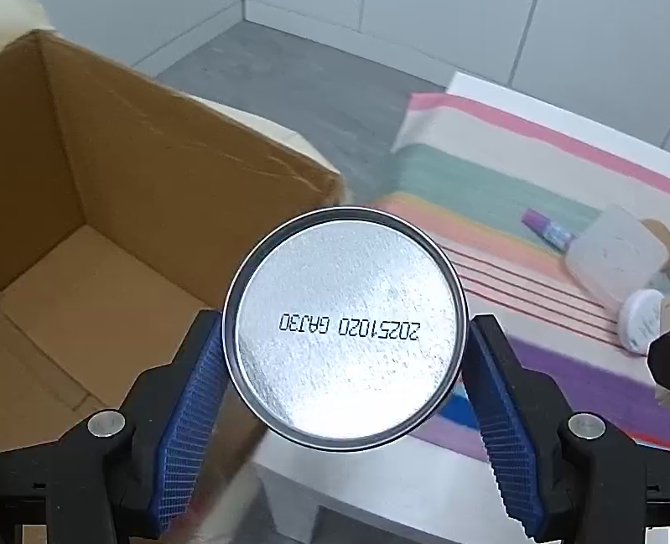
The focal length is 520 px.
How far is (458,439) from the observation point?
350mm

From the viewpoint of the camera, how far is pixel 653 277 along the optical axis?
1.410ft

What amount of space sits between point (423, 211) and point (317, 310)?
0.377 m

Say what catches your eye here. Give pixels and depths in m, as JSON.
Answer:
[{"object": "table", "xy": [431, 517], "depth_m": 0.317}]

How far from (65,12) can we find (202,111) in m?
0.973

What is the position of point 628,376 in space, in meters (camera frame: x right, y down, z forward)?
(0.248, 0.098, 0.384)

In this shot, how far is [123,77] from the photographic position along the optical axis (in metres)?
0.292

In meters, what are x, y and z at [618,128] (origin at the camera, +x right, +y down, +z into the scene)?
(0.769, -0.364, 1.201)

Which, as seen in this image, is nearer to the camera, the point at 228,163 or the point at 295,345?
the point at 295,345

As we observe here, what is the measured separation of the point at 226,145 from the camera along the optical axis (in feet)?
0.940

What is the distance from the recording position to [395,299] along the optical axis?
112mm

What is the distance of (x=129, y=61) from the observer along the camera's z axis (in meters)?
1.206

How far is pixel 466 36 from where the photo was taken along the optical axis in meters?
1.241

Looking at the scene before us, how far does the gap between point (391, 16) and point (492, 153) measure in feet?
3.171

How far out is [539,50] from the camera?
1165 mm

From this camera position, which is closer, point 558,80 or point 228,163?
point 228,163

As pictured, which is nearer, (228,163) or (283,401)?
(283,401)

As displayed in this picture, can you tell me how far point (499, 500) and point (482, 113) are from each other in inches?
17.25
